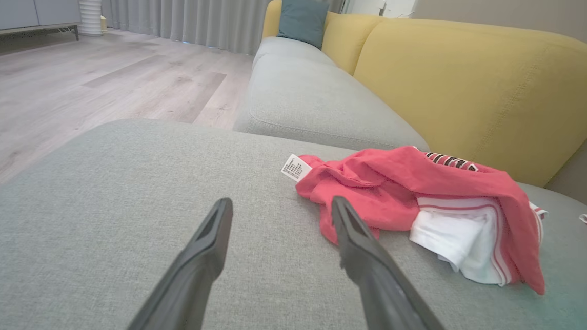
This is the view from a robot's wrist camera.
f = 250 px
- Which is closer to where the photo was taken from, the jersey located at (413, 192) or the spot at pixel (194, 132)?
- The jersey located at (413, 192) sits closer.
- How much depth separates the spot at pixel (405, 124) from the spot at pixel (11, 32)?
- 77.9 cm more distance.
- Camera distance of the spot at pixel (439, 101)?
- About 80.6 cm from the camera.
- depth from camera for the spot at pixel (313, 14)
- Close to 252.7 cm.
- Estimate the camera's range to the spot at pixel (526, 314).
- Somewhere near 23.0 cm.
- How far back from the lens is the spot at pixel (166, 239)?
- It's 21.6 cm away.
